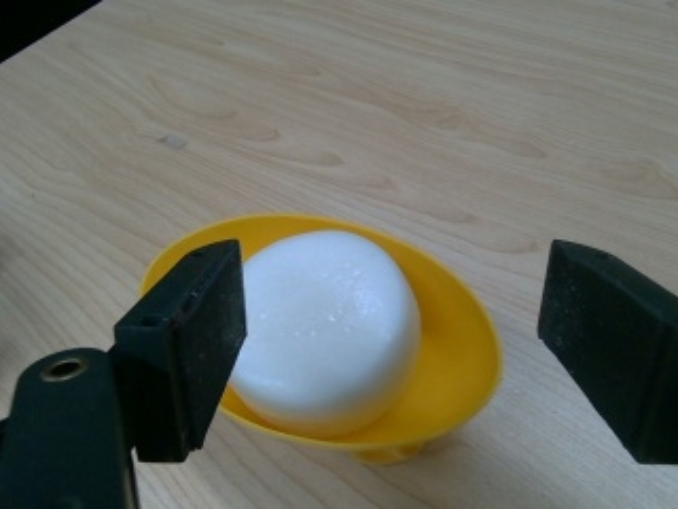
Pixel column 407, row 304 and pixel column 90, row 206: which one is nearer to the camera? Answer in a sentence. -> In the depth comparison of pixel column 407, row 304 and pixel column 90, row 206, the closer one is pixel column 407, row 304.
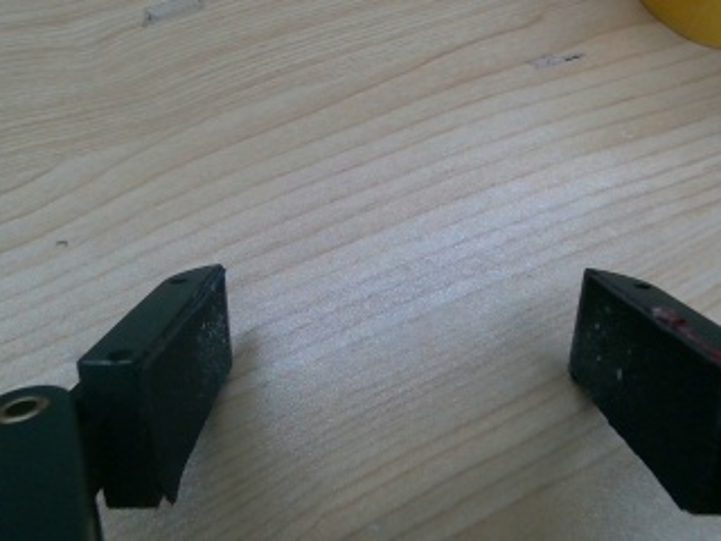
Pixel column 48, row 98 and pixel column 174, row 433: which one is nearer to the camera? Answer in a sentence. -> In the depth comparison of pixel column 48, row 98 and pixel column 174, row 433, the closer one is pixel column 174, row 433.
